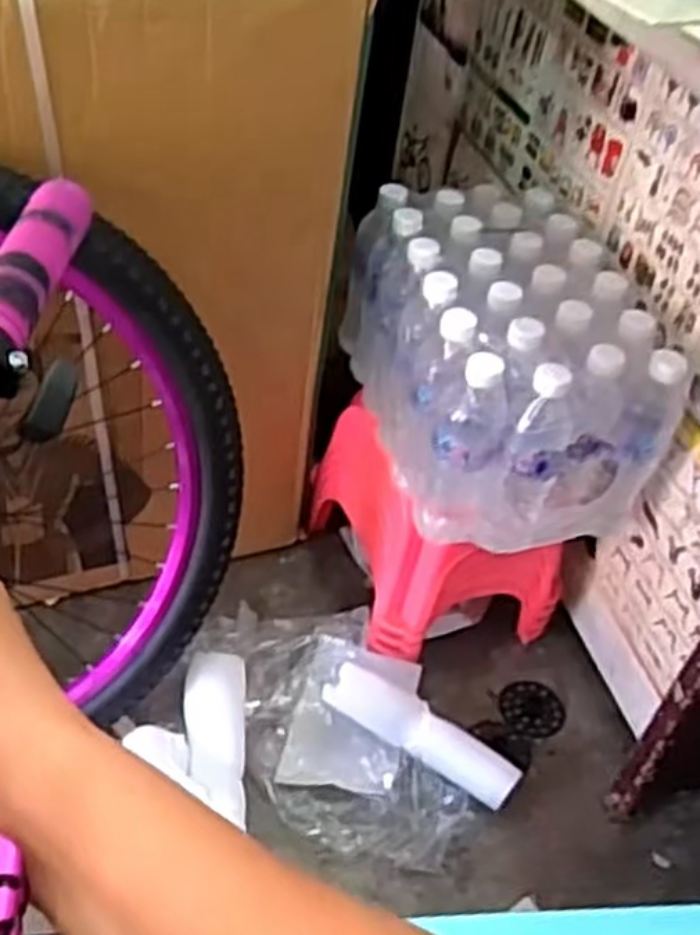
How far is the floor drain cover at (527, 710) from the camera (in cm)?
118.1
